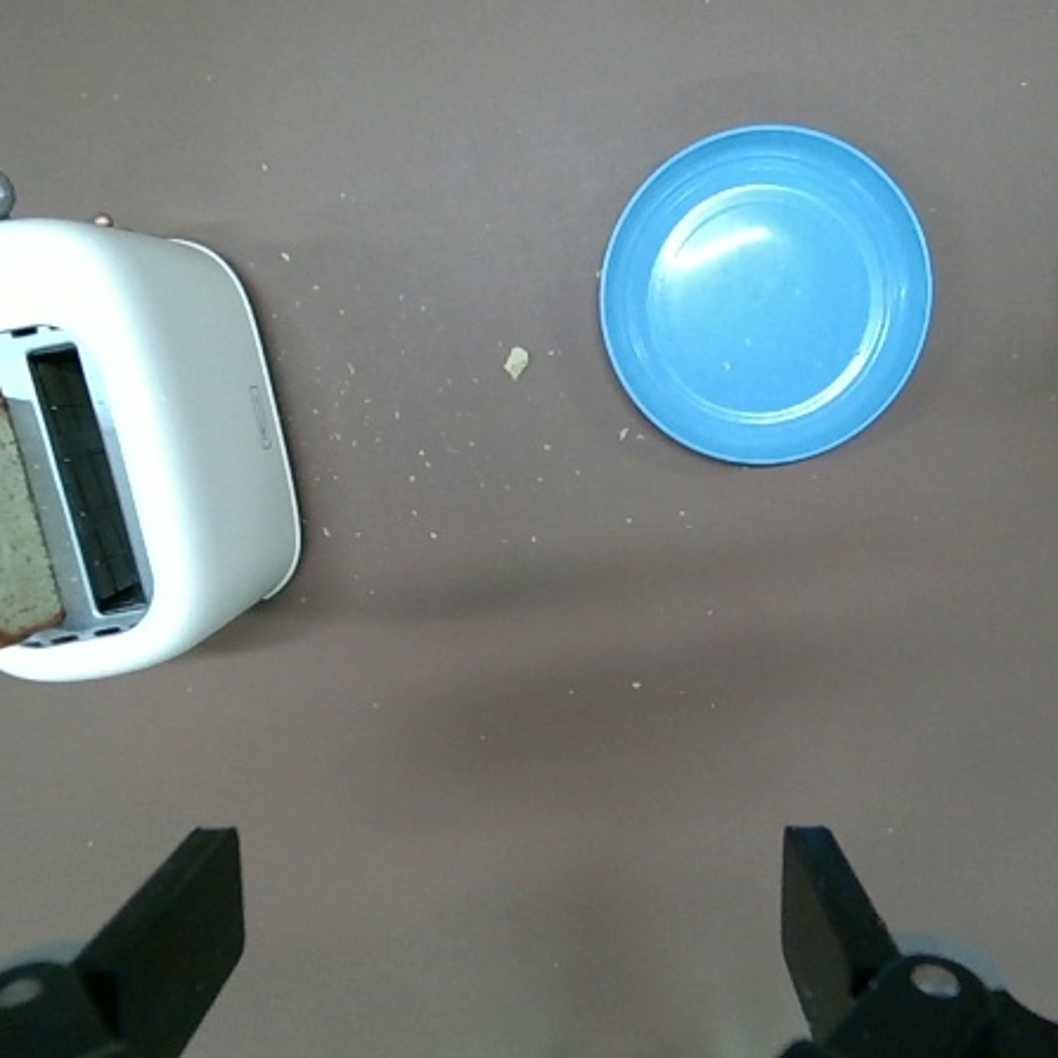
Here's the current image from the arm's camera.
Question: Let me know the depth of the blue plate @ (768, 282). I need it in inches.
Answer: 22.2 inches, roughly.

Question: Would you mind estimating how wide the blue plate @ (768, 282) is? I need it in inches.
Answer: Something like 7.8 inches.

Question: How far is the toaster @ (117, 342) away from the blue plate @ (768, 282)? I need it in inches.
Answer: I get 14.3 inches.

Question: What's the distance from my viewpoint to the toaster @ (117, 342)? I need it in inches.
Answer: It's 16.7 inches away.

